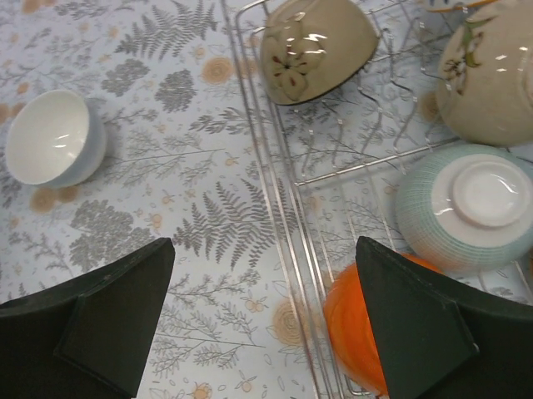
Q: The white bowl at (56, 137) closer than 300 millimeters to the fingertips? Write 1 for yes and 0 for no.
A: 0
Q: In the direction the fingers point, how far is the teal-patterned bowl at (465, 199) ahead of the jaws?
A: Approx. 70 millimeters
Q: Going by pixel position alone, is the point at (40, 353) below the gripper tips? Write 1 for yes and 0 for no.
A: 1
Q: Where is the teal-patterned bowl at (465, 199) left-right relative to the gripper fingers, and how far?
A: 143 millimeters to the right
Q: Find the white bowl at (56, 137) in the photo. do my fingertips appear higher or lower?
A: Lower
